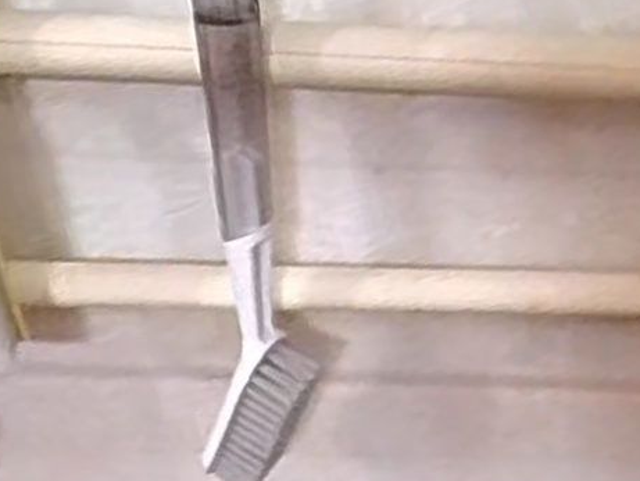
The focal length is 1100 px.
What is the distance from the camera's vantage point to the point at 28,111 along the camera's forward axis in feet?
1.632

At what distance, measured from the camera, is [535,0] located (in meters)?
0.439

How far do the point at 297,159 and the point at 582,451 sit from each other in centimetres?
22.7

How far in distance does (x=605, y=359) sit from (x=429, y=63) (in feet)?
0.681

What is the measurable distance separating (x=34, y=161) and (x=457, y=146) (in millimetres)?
187

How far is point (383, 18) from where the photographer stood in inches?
17.63

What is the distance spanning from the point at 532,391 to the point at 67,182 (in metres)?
0.247

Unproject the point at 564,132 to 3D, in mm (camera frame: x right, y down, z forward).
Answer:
(106, -47, 468)

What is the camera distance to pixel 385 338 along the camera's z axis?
1.798 ft

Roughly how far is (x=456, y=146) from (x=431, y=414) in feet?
0.521

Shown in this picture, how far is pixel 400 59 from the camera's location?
420 millimetres

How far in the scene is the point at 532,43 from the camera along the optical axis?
0.449 m

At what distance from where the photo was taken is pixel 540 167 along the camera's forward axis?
0.477 m

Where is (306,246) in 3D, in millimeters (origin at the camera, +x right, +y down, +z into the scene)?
(-5, 3, 518)

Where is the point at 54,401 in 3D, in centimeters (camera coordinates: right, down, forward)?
(-13.1, 8.1, 58.8)

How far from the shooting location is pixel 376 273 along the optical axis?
493 millimetres

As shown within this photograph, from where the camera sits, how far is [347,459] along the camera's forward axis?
0.598 m
